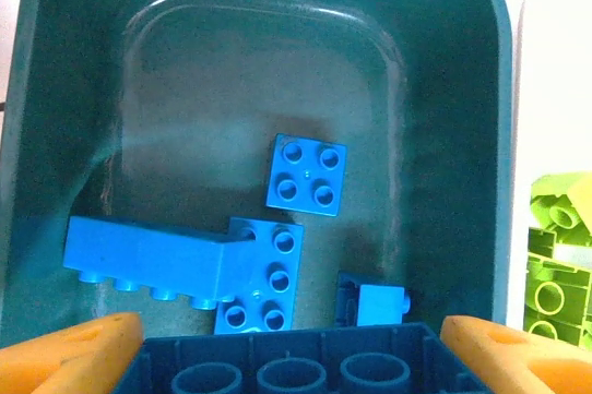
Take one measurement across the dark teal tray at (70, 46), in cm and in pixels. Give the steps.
Physical size: about 16.8 cm
Opposite edges: (3, 133), (511, 133)
Apparent size = 511 - 3 = 508 px
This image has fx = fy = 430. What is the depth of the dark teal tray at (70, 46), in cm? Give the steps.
Depth = focal length * physical size / apparent size = 430 * 16.8 / 508 = 14.2 cm
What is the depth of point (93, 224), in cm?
16.0
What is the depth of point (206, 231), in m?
0.181
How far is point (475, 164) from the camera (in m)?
0.164
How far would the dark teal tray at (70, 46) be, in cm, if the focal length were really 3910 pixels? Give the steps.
Depth = focal length * physical size / apparent size = 3910 * 16.8 / 508 = 129.3 cm
